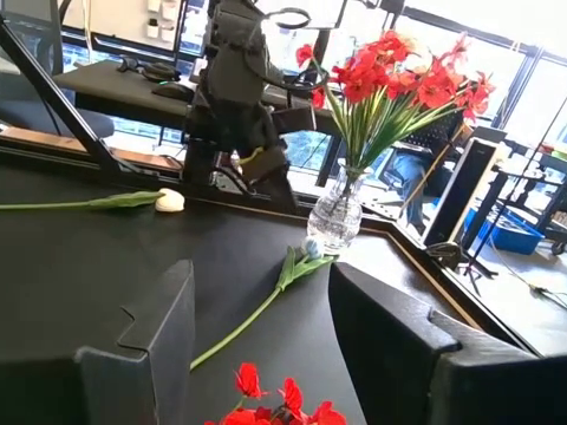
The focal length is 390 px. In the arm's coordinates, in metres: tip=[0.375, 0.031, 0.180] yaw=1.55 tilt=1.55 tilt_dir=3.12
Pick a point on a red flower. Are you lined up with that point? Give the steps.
Red flower: pixel (247, 376)
Where the gripper would land if it went straight down: below the picture
Gap right in the picture ≈ 0.031 m
Gap up in the picture ≈ 0.123 m
Picture right, in the arm's axes = (cos(yaw), sin(yaw)) = (cos(1.55), sin(1.55)) = (0.021, 1.000)
Picture up, in the arm's axes = (-sin(yaw), cos(yaw)) = (-1.000, 0.021)
Move = gap right × picture right + gap up × picture up = 0.031 × (0.021, 1.000) + 0.123 × (-1.000, 0.021) = (-0.122, 0.034) m
Target = tip + move = (0.375, 0.031) + (-0.122, 0.034) = (0.253, 0.065) m
Length of the move = √((-0.122)² + 0.034²) = 0.127 m
Lined up (within 0.02 m)? 0.127 ≥ 0.02, so no
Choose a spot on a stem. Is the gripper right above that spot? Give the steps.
Stem: pixel (236, 332)
Where the gripper would land if it went straight down: below the picture
Gap right in the picture ≈ 0.028 m
Gap up in the picture ≈ 0.203 m
Picture right, in the arm's axes = (cos(yaw), sin(yaw)) = (cos(1.55), sin(1.55)) = (0.021, 1.000)
Picture up, in the arm's axes = (-sin(yaw), cos(yaw)) = (-1.000, 0.021)
Move = gap right × picture right + gap up × picture up = 0.028 × (0.021, 1.000) + 0.203 × (-1.000, 0.021) = (-0.202, 0.032) m
Target = tip + move = (0.375, 0.031) + (-0.202, 0.032) = (0.173, 0.063) m
Length of the move = √((-0.202)² + 0.032²) = 0.205 m
Lined up (within 0.02 m)? 0.205 ≥ 0.02, so no
